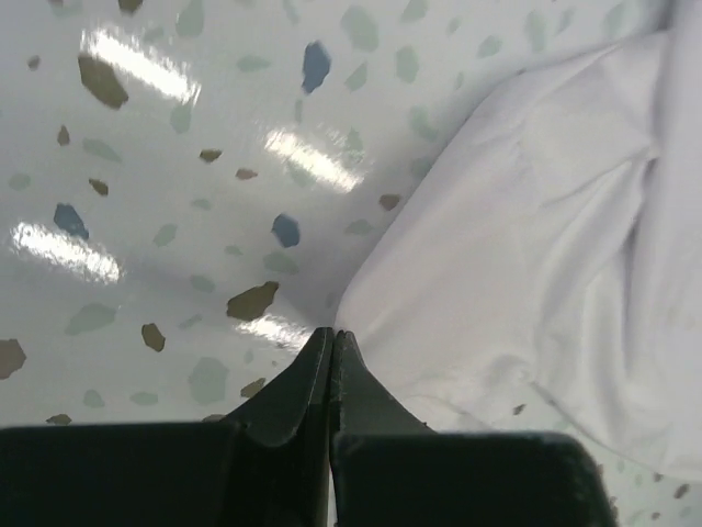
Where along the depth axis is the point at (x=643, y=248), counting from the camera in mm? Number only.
256
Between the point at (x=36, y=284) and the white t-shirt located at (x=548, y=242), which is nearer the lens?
point at (x=36, y=284)
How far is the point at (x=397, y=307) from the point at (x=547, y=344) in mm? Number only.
104
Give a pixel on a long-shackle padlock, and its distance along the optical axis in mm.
not in this picture
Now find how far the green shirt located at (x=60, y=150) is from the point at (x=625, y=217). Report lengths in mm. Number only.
no green shirt in this image
